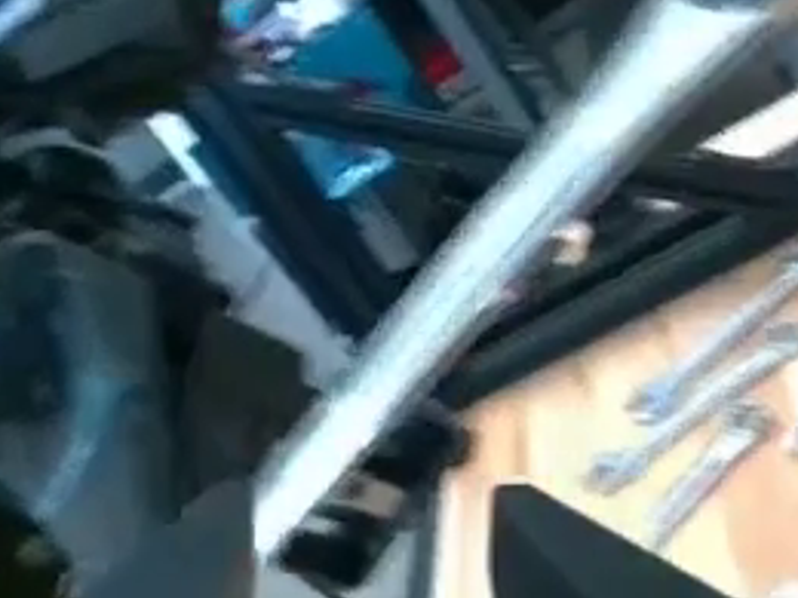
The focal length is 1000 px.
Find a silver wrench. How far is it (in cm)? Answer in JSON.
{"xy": [652, 403], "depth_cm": 48.4}
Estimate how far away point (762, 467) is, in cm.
40.3
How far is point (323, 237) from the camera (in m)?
0.57
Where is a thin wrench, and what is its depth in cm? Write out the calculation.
Position in the image: (747, 427)
Endpoints: (649, 528), (763, 407)
Size in the image = √((763 − 649)² + (528 − 407)²) = 166 px
Real size ≈ 7.3 cm
Depth = focal length × real size / size in the image = 1000 × 7.3 / 166 = 44.0 cm
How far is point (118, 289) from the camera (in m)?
0.20
